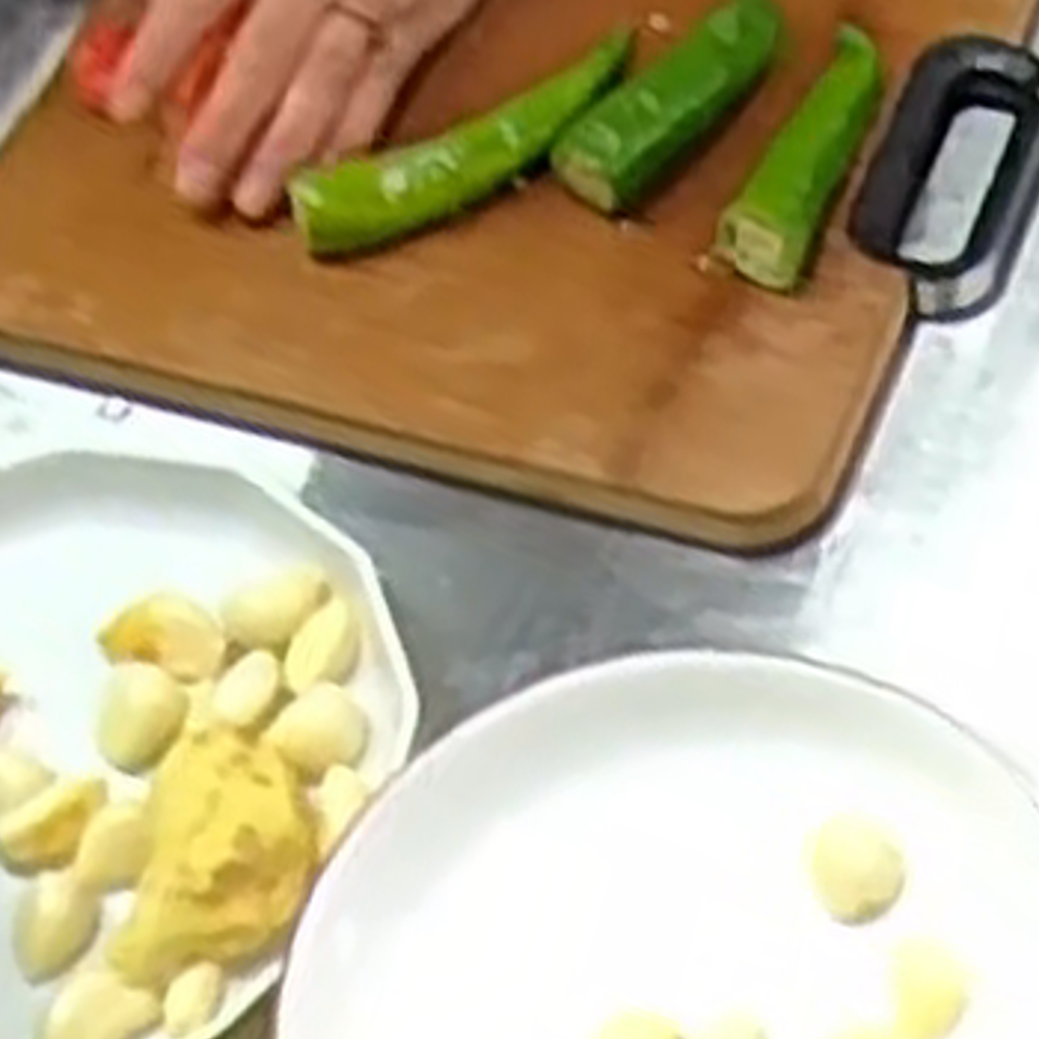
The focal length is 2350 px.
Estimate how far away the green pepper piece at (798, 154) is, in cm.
72.1
